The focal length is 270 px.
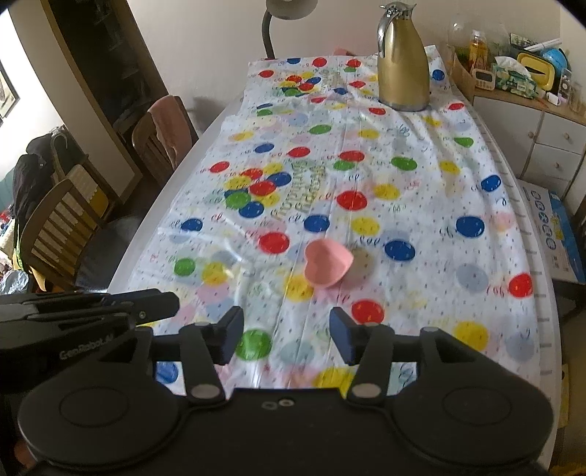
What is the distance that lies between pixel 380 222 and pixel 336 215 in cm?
7.2

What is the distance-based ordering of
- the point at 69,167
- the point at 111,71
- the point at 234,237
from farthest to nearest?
1. the point at 111,71
2. the point at 69,167
3. the point at 234,237

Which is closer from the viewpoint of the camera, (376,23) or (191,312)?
(191,312)

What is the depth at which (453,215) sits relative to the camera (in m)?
0.38

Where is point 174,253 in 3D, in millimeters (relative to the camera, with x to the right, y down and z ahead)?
(-207, 9, 470)

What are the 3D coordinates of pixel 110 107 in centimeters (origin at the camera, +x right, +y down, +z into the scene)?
(-206.1, -164.7, 235.7)

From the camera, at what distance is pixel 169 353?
8.3 cm

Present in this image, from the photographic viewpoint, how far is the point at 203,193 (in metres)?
0.55

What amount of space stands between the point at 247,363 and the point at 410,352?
0.29m

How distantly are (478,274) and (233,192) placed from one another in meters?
0.46

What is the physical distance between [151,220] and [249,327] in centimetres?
36.1

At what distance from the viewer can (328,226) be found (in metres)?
0.42

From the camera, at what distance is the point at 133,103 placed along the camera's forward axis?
8.748 feet

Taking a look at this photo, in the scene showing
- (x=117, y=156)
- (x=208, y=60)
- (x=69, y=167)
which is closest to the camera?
(x=208, y=60)

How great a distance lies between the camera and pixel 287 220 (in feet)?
1.49

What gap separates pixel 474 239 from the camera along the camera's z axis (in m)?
0.35

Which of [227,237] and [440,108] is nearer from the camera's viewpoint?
[227,237]

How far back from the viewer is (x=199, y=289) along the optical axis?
41.1cm

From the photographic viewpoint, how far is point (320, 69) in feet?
2.52

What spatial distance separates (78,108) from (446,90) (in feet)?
7.49

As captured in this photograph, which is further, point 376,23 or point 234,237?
point 376,23

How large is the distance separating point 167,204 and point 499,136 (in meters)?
1.02

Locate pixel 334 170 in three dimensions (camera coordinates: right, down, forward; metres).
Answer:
(0.089, -0.151, 0.501)
